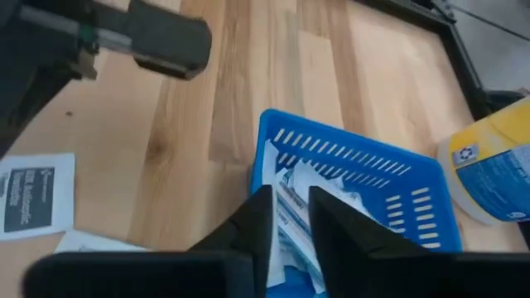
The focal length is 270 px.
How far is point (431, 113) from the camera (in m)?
0.345
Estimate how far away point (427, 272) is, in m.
0.040
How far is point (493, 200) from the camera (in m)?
0.255
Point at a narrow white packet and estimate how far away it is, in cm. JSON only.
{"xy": [36, 175], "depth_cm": 16.0}
